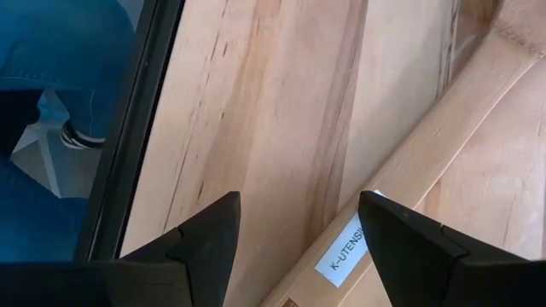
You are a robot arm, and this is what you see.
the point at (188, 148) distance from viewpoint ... 13.5 centimetres.
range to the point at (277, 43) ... 14.0 centimetres.
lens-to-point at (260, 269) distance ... 12.5 centimetres.
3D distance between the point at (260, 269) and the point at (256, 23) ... 12.1 centimetres.
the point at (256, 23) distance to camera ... 14.3 centimetres.
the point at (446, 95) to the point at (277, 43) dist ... 8.5 centimetres.
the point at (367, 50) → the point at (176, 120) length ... 10.1 centimetres.
